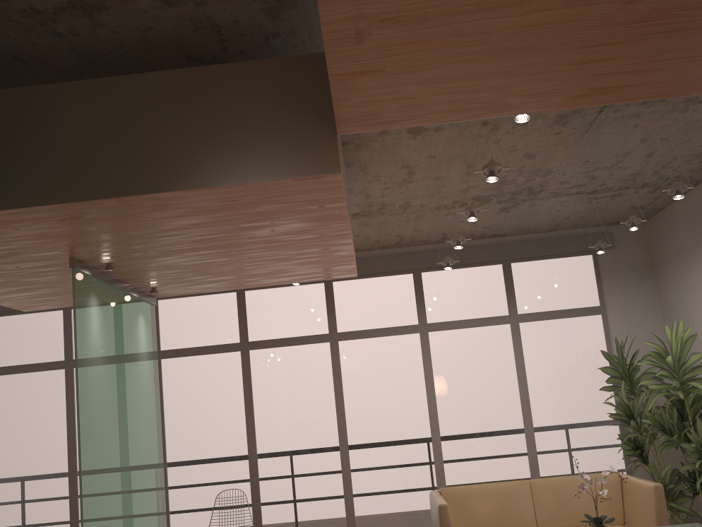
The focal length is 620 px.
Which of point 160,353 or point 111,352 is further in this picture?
point 160,353

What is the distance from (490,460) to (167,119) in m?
5.24

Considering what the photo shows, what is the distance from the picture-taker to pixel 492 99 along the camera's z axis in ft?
8.63

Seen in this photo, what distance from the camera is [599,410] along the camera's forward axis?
22.0 feet

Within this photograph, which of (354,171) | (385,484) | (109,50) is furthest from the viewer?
(385,484)

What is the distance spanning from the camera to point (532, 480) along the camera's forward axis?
17.9 ft

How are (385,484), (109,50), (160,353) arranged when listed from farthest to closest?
1. (160,353)
2. (385,484)
3. (109,50)

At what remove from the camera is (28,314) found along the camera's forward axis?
723 cm

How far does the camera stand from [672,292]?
6647 mm

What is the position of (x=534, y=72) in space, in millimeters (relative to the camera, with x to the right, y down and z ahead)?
(699, -721, 2450)

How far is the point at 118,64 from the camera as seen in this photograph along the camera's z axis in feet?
10.5

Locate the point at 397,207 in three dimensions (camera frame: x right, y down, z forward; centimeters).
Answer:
(43, -51, 579)

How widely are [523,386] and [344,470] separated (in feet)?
7.17

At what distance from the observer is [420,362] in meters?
6.91

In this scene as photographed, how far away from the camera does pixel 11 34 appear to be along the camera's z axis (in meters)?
2.89

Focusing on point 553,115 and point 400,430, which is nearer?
point 553,115

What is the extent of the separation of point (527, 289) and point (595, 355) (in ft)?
3.38

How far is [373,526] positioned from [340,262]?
11.8 feet

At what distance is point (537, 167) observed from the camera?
515 cm

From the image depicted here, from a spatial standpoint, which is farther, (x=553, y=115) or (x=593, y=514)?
(x=593, y=514)

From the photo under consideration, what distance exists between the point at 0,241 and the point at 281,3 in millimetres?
1833

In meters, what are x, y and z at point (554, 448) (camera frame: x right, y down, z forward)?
(2.21, 2.01, 6.63)

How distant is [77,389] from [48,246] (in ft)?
2.62
